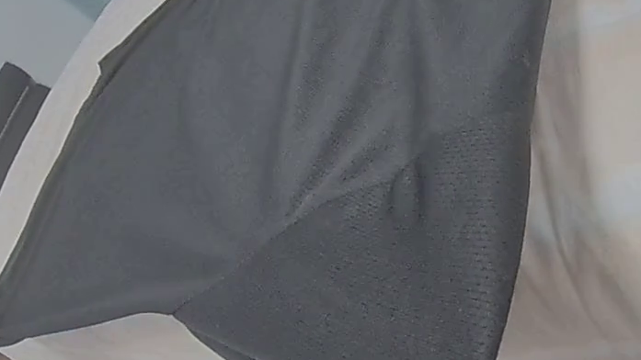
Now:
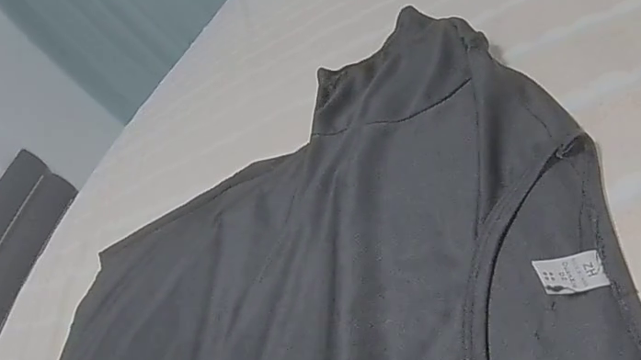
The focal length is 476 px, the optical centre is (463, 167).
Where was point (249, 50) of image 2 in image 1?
out of view
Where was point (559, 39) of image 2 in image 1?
out of view
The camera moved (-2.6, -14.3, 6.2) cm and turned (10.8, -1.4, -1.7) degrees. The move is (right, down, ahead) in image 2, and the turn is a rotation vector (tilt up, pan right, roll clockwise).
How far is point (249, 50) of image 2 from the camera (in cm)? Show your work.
In image 1: out of view, so can't triangulate
Estimated depth ≈ 77.5 cm
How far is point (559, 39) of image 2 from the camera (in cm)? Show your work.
In image 1: out of view, so can't triangulate
Estimated depth ≈ 33.7 cm
